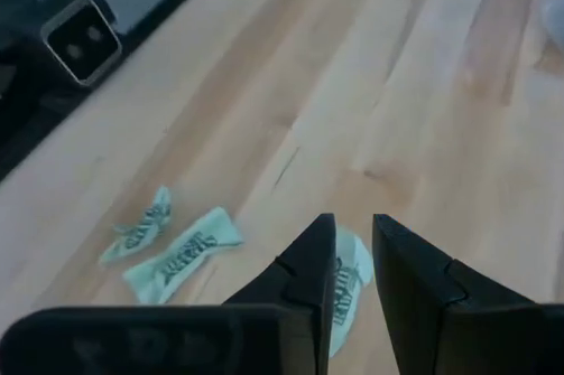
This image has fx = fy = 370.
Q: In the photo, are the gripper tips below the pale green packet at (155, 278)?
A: no
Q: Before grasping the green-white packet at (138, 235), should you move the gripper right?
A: no
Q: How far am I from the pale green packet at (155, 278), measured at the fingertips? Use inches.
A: 5.1 inches
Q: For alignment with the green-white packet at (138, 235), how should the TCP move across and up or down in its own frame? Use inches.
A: left 4.3 inches, then down 1.7 inches
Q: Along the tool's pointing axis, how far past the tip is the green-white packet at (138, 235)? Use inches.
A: 2.8 inches
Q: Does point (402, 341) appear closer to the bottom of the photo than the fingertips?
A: yes
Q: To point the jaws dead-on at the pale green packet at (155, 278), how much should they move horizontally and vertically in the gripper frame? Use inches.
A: left 3.8 inches, then down 2.4 inches
